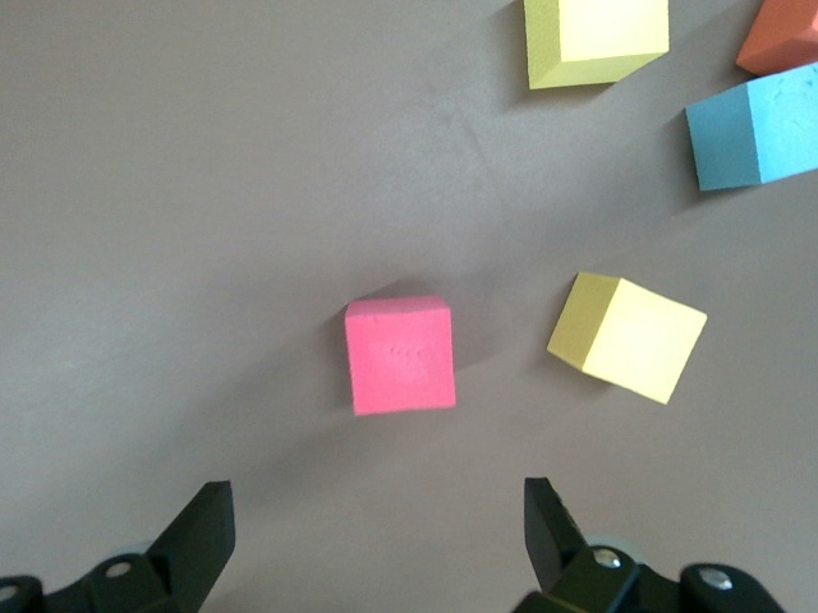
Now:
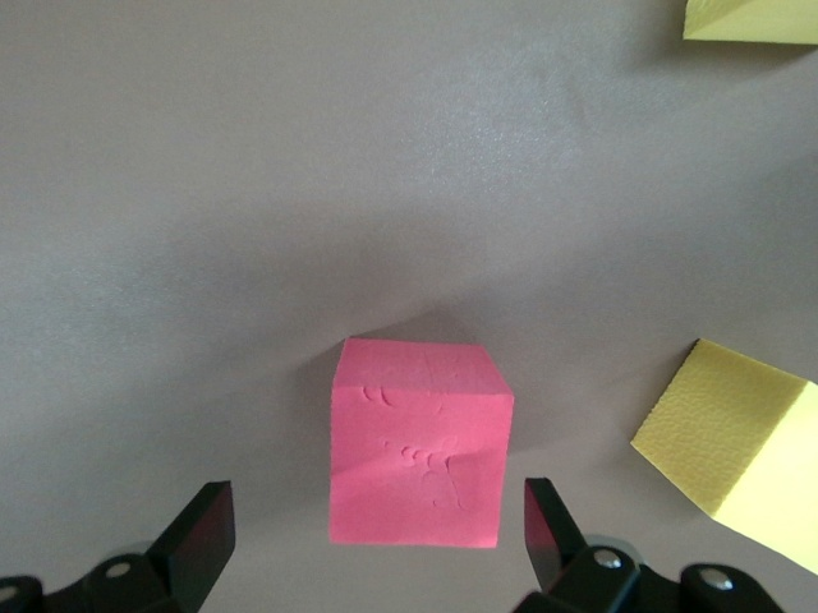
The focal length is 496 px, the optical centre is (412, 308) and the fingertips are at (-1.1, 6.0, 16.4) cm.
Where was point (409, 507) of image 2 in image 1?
[400, 385]
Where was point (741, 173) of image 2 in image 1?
[582, 164]
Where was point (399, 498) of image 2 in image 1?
[393, 380]
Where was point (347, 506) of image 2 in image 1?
[363, 389]
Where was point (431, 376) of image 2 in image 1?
[403, 307]
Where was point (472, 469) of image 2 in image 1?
[433, 356]
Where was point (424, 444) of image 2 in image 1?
[403, 345]
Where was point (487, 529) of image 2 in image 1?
[448, 393]
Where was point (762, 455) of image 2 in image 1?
[603, 327]
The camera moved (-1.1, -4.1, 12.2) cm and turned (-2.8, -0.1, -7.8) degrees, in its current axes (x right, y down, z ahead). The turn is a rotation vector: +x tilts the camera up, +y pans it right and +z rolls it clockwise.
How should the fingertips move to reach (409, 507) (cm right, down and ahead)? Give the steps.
Same point in image 1: (400, 385)
Lens distortion: small
Without the rotation = (400, 385) rotated by (2.8, 0.1, 7.8) degrees = (392, 358)
Disparity in y = 358 - 507 = -149 px
Pixels from centre = 358 - 308 = 50 px
Depth = (focal length * move down - pixels from centre * move ahead) / disparity = (496 * (-4.1) - 50 * 12.2) / (-149) = (-2033.6 - 610) / (-149) = -2643.6 / (-149) = 17.7 cm
Right of the camera = (x - centre x) * depth / focal length = (409 - 412) * 17.7 / 496 = -0.1 cm
Down from the camera = (y - centre y) * depth / focal length = (507 - 308) * 17.7 / 496 = 7.1 cm
Offset = (right, down, depth) - fingertips = (-0.1, 7.1, 17.7) - (-1.1, 6.0, 16.4) = (1.0, 1.1, 1.3) cm
Between the fingers? maybe
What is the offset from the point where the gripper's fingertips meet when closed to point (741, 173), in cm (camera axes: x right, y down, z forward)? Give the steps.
Same point in image 1: (582, 164)
Lens distortion: small
Without the rotation = (582, 164) rotated by (2.8, 0.1, 7.8) degrees = (605, 162)
Disparity in x = 605 - 741 = -136 px
Pixels from centre = 605 - 412 = 193 px
Depth = (focal length * move right - pixels from centre * move ahead) / disparity = (496 * (-1.1) - 193 * 12.2) / (-136) = (-545.6 - 2354.6) / (-136) = -2900.2 / (-136) = 21.3 cm
Right of the camera ≈ 14.3 cm
Down from the camera ≈ -5.9 cm
Offset = (right, down, depth) - fingertips = (14.3, -5.9, 21.3) - (-1.1, 6.0, 16.4) = (15.4, -11.9, 4.9) cm
Between the fingers? no
